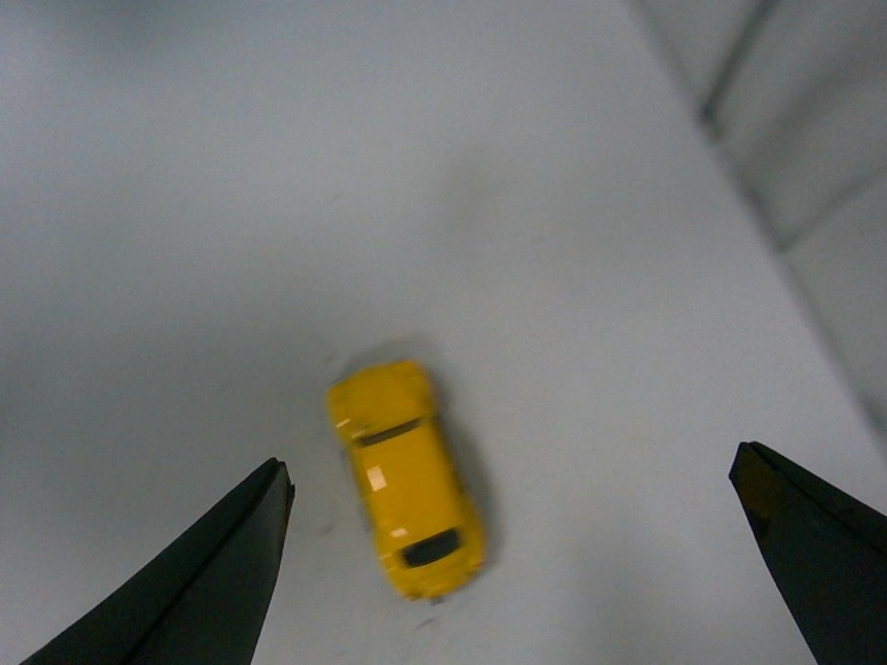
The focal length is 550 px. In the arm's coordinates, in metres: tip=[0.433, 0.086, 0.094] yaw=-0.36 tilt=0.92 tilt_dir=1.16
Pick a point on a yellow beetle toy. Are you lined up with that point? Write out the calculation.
Yellow beetle toy: at (405, 478)
Going straight down, the gripper lands at: (431, 524)
Error right in the image ≈ -0.012 m
Error up in the image ≈ 0.019 m
Image right, in the arm's axes = (cos(yaw), sin(yaw)) = (cos(-0.36), sin(-0.36)) = (0.936, -0.352)
Image up, in the arm's axes = (-sin(yaw), cos(yaw)) = (0.352, 0.936)
Move = error right × image right + error up × image up = -0.012 × (0.936, -0.352) + 0.019 × (0.352, 0.936) = (-0.005, 0.022) m
Goal = tip + move = (0.433, 0.086) + (-0.005, 0.022) = (0.428, 0.108) m
Distance to move = √((-0.005)² + 0.022²) = 0.023 m
Lined up (within 0.02 m)? 0.023 ≥ 0.02, so no
